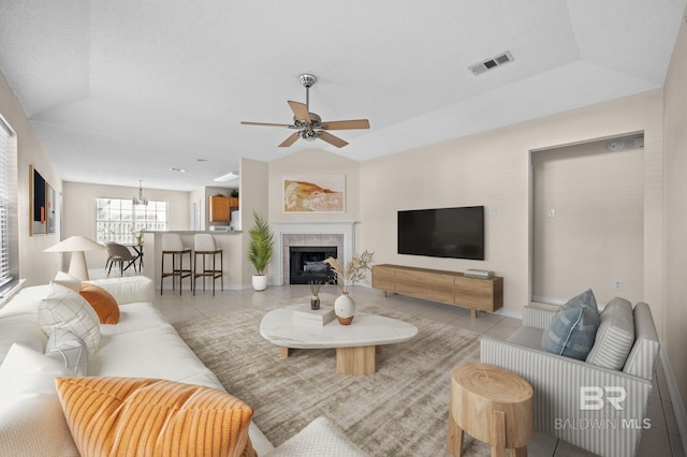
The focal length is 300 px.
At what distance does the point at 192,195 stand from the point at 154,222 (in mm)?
1494

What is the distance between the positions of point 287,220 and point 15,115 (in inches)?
152

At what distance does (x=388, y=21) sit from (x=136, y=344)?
2.89 meters

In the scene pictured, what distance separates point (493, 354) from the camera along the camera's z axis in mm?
1722

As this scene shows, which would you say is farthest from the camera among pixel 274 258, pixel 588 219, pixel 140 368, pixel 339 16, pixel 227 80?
pixel 274 258

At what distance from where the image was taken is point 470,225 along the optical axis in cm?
438

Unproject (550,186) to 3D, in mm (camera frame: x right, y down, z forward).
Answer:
(2779, -570, 4059)

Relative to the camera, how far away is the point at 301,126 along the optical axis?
2.95 m

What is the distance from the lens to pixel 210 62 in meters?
2.77

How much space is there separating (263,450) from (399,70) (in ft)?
10.3

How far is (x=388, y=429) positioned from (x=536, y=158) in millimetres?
4015

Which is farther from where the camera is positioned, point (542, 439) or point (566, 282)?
point (566, 282)

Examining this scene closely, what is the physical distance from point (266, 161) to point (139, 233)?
6046 mm

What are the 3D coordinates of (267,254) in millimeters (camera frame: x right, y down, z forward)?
(-1445, 502, 5762)

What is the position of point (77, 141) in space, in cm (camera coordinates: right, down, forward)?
(-429, -141, 488)

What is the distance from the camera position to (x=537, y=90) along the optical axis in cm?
330

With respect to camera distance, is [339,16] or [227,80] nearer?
[339,16]

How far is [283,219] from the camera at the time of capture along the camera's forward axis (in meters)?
6.08

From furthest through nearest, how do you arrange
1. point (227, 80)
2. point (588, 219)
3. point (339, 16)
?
point (588, 219), point (227, 80), point (339, 16)

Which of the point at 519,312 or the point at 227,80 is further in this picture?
the point at 519,312

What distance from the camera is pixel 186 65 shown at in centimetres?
281

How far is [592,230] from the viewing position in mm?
3736

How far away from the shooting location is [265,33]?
239cm
